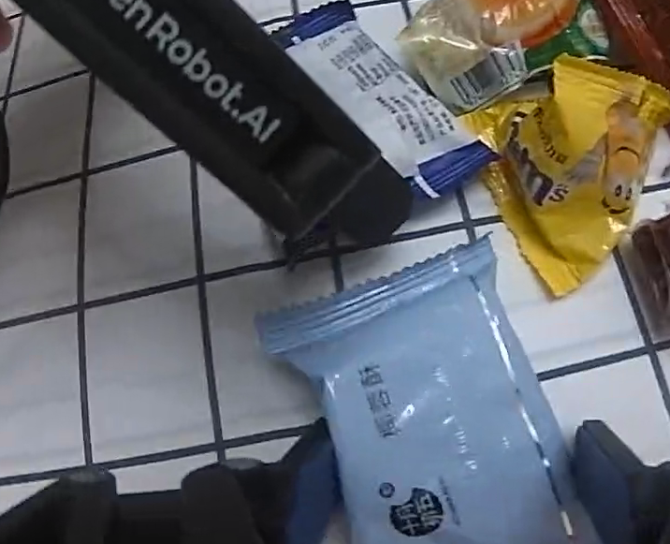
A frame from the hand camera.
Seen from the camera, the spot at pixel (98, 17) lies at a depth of 82 mm.
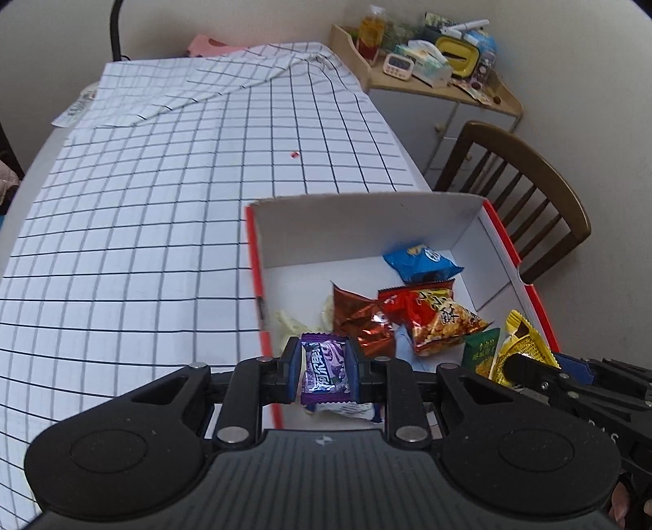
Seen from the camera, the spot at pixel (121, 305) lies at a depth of 306 mm.
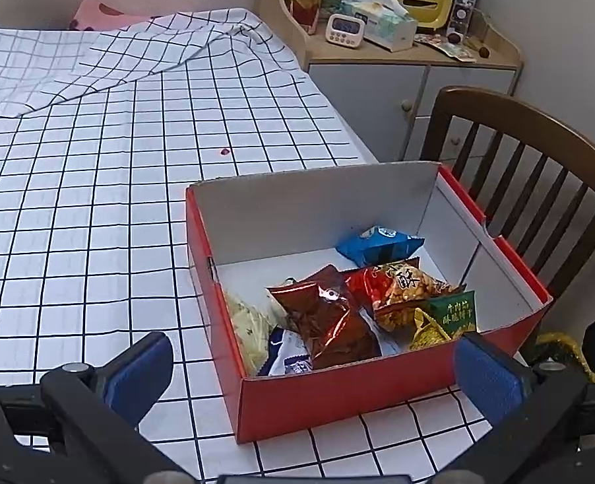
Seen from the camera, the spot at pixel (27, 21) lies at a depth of 947 mm.
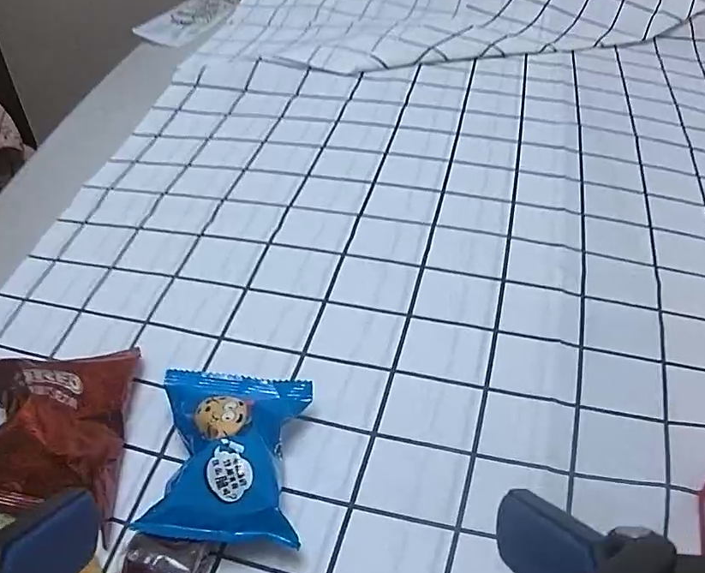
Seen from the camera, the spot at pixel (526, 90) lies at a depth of 529 mm.
